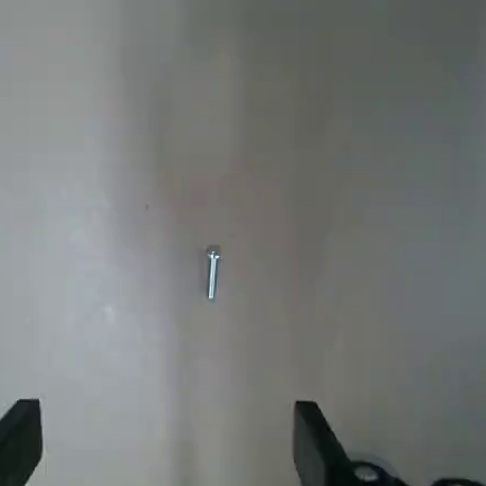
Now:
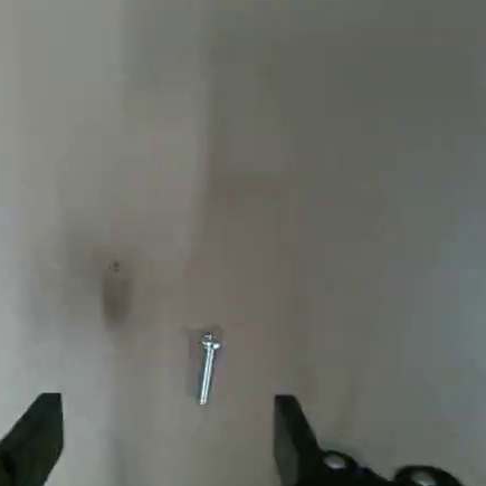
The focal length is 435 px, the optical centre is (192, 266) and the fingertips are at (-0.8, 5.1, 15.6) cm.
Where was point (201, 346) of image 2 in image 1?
[207, 258]
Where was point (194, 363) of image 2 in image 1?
[203, 272]
